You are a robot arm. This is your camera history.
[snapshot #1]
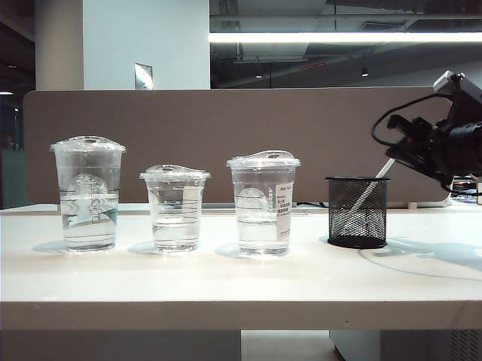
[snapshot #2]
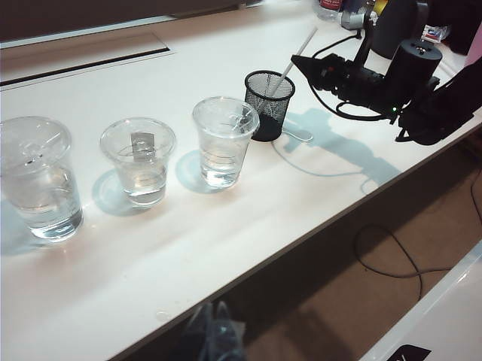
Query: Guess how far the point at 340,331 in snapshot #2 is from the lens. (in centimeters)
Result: 112.7
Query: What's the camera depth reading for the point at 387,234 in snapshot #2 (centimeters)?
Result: 142.4
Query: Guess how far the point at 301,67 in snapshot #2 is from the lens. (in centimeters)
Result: 58.5
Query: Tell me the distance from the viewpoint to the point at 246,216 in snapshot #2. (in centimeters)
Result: 53.0
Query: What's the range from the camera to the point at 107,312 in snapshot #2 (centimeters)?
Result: 40.8
